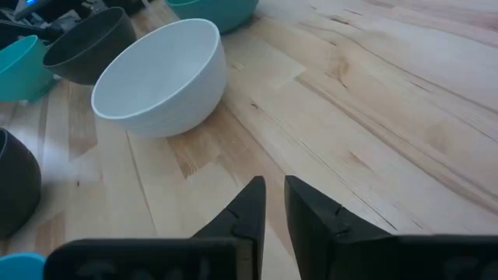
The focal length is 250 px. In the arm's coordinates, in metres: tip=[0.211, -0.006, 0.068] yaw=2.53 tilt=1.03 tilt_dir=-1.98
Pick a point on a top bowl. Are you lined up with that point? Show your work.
Top bowl: at (158, 89)
Where the gripper would land if lowered straight down: (305, 240)
Error right in the image ~ -0.162 m
Error up in the image ~ 0.198 m
Image right, in the arm's axes = (cos(yaw), sin(yaw)) = (cos(2.53), sin(2.53)) = (-0.819, 0.574)
Image up, in the arm's axes = (-sin(yaw), cos(yaw)) = (-0.574, -0.819)
Move = error right * image right + error up * image up = -0.162 * (-0.819, 0.574) + 0.198 * (-0.574, -0.819) = (0.019, -0.255) m
Goal = tip + move = (0.211, -0.006) + (0.019, -0.255) = (0.230, -0.261) m
Length of the move = sqrt(0.019**2 + (-0.255)**2) = 0.256 m
Lined up (within 0.02 m)? 0.256 >= 0.02, so no
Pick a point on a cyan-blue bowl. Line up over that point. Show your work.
Cyan-blue bowl: at (229, 12)
Where the gripper would land if lowered straight down: (305, 240)
Error right in the image ~ -0.059 m
Error up in the image ~ 0.291 m
Image right, in the arm's axes = (cos(yaw), sin(yaw)) = (cos(2.53), sin(2.53)) = (-0.819, 0.574)
Image up, in the arm's axes = (-sin(yaw), cos(yaw)) = (-0.574, -0.819)
Move = error right * image right + error up * image up = -0.059 * (-0.819, 0.574) + 0.291 * (-0.574, -0.819) = (-0.119, -0.272) m
Goal = tip + move = (0.211, -0.006) + (-0.119, -0.272) = (0.092, -0.278) m
Length of the move = sqrt((-0.119)**2 + (-0.272)**2) = 0.297 m
Already lined up (within 0.02 m)? 0.297 >= 0.02, so no
